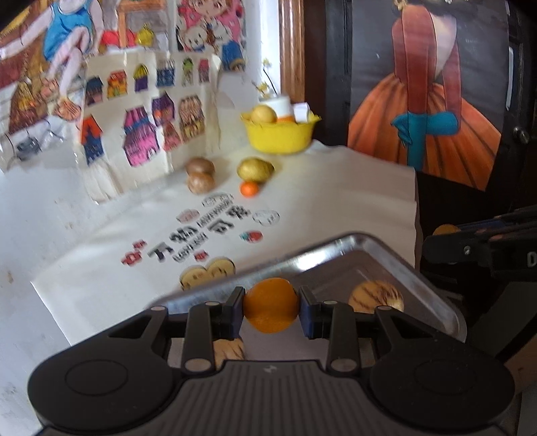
How much distance lies between the poster near (431, 62) and the yellow fruit near (261, 114), point to point? Answer in m.
0.643
Tell me how wide the small orange near (271, 303) is. Answer in m.
0.031
If you stretched a string from the small orange near (271, 303) straight to the yellow bowl near (278, 138), how long would it be? Answer in m.
0.527
Which of the poster near (431, 62) and the small orange near (271, 303) is at the front, depth-wise?
small orange
